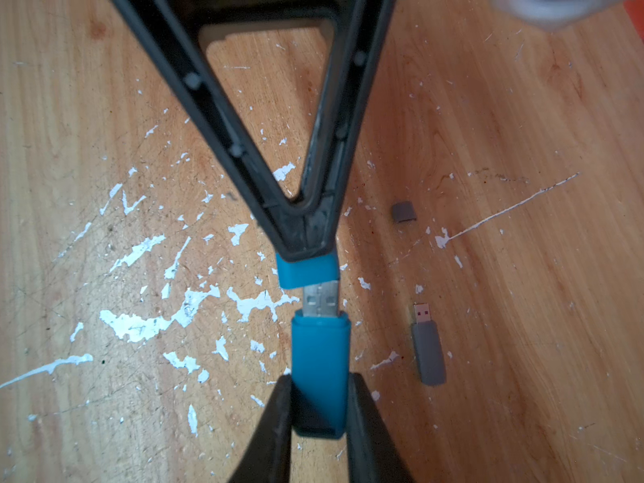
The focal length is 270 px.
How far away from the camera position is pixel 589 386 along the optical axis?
22.8cm

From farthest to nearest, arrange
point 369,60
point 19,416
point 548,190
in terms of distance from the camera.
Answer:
point 548,190, point 19,416, point 369,60

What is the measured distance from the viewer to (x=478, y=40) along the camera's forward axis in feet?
0.944

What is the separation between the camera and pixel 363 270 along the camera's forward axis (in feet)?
0.692

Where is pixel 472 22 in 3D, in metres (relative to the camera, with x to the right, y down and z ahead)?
(0.164, -0.223, 0.291)

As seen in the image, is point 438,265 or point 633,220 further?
point 633,220

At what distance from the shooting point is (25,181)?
0.180 metres

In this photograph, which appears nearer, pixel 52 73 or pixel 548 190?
pixel 52 73

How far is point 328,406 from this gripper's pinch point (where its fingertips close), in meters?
0.005

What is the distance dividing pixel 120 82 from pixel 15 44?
7.5 cm

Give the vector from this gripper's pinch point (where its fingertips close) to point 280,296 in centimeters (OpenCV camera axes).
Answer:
(-3.0, -1.3, 9.9)

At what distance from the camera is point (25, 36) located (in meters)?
0.199

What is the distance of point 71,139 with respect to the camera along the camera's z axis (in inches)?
7.50

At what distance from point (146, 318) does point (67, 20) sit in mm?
226

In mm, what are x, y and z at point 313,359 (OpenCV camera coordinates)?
(-3, 37, 92)

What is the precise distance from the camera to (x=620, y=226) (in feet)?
0.890

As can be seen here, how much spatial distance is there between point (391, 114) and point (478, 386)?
223 millimetres

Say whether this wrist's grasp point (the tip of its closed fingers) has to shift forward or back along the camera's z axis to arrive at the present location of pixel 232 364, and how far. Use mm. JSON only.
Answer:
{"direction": "forward", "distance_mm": 85}

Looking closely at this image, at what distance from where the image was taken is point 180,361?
0.175 m

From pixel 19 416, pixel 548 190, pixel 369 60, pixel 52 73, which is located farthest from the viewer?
pixel 548 190

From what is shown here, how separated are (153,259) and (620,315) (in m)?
0.397

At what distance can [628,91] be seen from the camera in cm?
31.7

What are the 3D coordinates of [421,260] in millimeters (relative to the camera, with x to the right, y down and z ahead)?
(82, 14, 222)

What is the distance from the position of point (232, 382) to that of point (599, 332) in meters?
0.311

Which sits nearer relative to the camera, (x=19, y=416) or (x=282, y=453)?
(x=282, y=453)

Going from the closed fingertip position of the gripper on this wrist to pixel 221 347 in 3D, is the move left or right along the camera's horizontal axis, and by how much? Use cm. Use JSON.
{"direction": "left", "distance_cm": 6.7}

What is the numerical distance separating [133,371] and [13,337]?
71mm
